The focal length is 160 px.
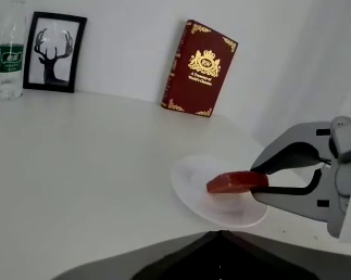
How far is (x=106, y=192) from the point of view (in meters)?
0.186

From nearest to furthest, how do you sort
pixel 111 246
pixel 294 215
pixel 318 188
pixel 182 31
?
pixel 318 188, pixel 111 246, pixel 294 215, pixel 182 31

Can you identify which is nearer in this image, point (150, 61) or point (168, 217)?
point (168, 217)

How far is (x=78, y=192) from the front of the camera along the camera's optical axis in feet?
0.571

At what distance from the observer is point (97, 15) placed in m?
0.384

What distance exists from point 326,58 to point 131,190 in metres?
1.079

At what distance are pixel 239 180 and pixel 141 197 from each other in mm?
116

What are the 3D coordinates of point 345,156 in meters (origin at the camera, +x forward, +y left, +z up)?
(0.076, -0.117, -0.011)

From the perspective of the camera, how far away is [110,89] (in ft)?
1.637

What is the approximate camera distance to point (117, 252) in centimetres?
12.8

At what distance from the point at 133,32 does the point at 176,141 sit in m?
0.348

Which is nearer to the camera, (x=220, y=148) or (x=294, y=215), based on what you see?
(x=294, y=215)

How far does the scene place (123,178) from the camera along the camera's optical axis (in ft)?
0.698

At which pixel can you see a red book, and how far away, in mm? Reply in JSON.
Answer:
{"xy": [202, 68], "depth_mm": 486}

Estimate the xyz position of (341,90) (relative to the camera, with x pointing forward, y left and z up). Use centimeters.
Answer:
(58.0, -86.4, 28.6)

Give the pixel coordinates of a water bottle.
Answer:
[11,53]

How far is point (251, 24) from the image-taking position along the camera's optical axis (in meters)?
0.482

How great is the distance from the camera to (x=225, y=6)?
1.431 feet

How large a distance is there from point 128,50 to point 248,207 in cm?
49.9
